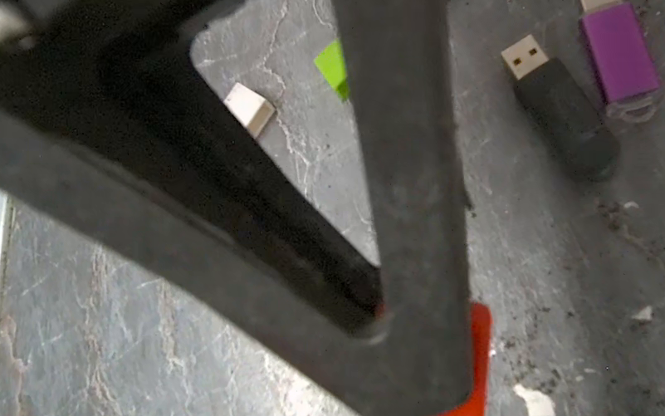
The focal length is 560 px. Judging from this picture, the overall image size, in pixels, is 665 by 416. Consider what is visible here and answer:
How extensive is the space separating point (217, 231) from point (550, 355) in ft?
0.393

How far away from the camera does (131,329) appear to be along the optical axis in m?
0.211

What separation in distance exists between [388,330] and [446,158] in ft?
0.075

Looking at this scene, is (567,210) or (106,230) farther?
(567,210)

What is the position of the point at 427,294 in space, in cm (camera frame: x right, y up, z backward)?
(1.2, -1.0, -6.7)

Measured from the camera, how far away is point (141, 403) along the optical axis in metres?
0.200

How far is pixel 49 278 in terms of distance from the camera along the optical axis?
232 millimetres

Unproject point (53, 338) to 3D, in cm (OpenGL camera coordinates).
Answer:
(-9.9, -4.4, -22.3)

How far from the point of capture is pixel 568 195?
0.165m

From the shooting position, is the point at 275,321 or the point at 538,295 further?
the point at 538,295

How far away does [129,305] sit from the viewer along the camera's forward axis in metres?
0.214

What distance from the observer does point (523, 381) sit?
154 mm

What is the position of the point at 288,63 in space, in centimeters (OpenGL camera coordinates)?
(-1.5, 5.1, -22.0)

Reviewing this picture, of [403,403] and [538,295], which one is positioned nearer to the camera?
[403,403]

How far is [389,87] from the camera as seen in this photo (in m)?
0.056

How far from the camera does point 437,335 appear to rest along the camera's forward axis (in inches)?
2.72

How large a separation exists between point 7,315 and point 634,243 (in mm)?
226

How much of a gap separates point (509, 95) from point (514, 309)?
0.068 metres

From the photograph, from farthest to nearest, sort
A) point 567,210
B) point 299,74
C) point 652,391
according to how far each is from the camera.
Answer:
point 299,74 → point 567,210 → point 652,391

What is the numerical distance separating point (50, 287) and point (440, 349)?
0.654 feet

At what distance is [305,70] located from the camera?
0.711 feet

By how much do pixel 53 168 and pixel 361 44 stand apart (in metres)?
0.035

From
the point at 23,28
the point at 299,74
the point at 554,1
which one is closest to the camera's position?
the point at 23,28
